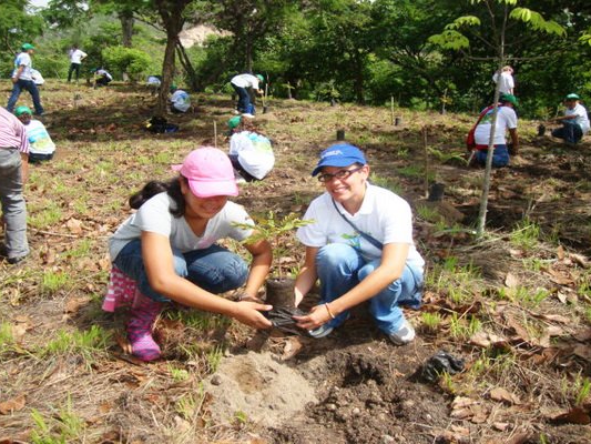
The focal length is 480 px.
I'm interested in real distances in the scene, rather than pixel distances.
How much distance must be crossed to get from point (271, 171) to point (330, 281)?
419 centimetres

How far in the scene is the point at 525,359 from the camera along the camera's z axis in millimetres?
2545

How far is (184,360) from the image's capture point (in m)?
2.67

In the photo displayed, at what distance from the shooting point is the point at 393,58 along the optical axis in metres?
16.8

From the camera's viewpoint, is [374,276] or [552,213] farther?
[552,213]

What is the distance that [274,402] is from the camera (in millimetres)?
2344

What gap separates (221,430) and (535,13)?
3.16 m

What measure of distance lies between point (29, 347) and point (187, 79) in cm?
1917

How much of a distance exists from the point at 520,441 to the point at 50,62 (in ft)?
111

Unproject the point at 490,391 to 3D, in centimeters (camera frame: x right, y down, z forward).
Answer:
(94, 82, 233)

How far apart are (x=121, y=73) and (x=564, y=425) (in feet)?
82.9

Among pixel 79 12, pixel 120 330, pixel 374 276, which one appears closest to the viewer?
pixel 374 276

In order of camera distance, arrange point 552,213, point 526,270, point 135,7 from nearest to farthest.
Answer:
point 526,270, point 552,213, point 135,7

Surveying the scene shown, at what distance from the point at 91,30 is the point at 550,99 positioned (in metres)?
40.3

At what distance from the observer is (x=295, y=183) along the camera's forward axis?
6.08 meters

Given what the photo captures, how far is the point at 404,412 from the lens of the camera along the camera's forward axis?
223cm

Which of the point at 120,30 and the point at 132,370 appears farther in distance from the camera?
the point at 120,30

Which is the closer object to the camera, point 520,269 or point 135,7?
point 520,269

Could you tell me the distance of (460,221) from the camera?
470 cm

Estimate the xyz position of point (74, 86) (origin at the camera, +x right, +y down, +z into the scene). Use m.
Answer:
(-7.98, -4.91, 17.16)

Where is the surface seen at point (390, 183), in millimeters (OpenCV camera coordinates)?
(1171, -470, 5896)

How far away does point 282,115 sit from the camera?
1201 centimetres

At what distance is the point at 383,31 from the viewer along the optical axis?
16.5m
